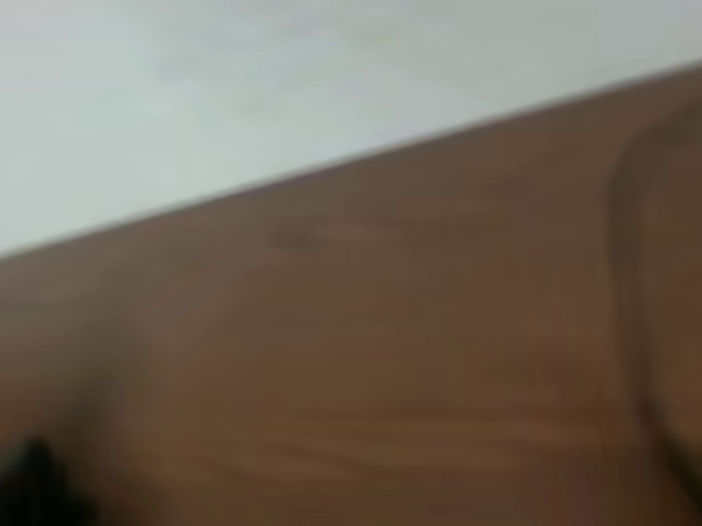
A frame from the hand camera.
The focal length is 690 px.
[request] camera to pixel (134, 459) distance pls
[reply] about 48.0 centimeters
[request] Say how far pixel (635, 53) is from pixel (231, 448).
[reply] about 43.1 centimeters
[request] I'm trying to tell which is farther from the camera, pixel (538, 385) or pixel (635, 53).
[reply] pixel (635, 53)
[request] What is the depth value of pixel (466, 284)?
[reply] about 44.8 centimeters
